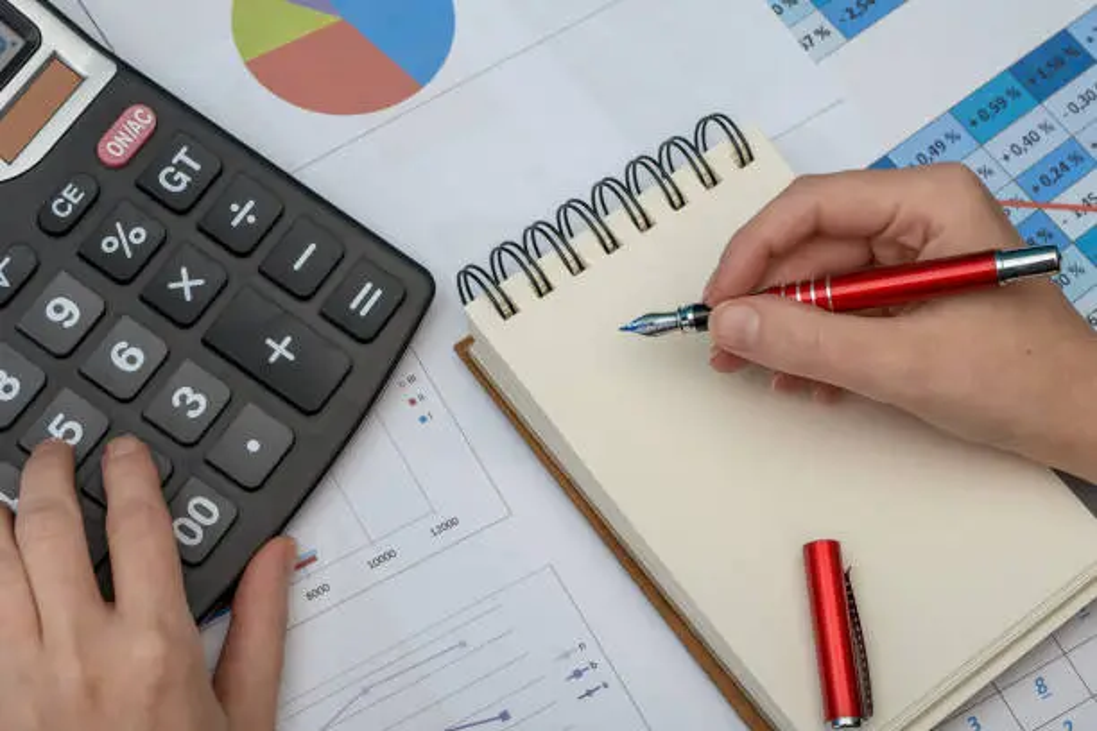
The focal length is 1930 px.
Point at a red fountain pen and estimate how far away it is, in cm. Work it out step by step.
Position in the image: (882, 285)
Edges: (621, 328), (1062, 260)
Span in the image = √((1062 − 621)² + (328 − 260)²) = 446 px
Actual span ≈ 10.9 cm
Distance from the camera = focal length × actual span ÷ span in the image = 1930 × 10.9 ÷ 446 = 47.2 cm
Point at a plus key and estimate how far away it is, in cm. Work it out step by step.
Position in the image: (278, 350)
Edges: (223, 312), (337, 387)
Span in the image = √((337 − 223)² + (387 − 312)²) = 136 px
Actual span ≈ 3.6 cm
Distance from the camera = focal length × actual span ÷ span in the image = 1930 × 3.6 ÷ 136 = 51.1 cm
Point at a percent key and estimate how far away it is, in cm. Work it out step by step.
Position in the image: (124, 242)
Edges: (95, 267), (155, 219)
Span in the image = √((155 − 95)² + (267 − 219)²) = 77 px
Actual span ≈ 2.0 cm
Distance from the camera = focal length × actual span ÷ span in the image = 1930 × 2.0 ÷ 77 = 50.1 cm
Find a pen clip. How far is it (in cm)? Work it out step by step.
Position in the image: (859, 651)
Edges: (846, 568), (870, 717)
Span in the image = √((870 − 846)² + (717 − 568)²) = 151 px
Actual span ≈ 3.7 cm
Distance from the camera = focal length × actual span ÷ span in the image = 1930 × 3.7 ÷ 151 = 47.3 cm
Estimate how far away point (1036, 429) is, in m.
0.48
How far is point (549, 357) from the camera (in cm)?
50.2
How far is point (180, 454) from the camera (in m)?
0.49
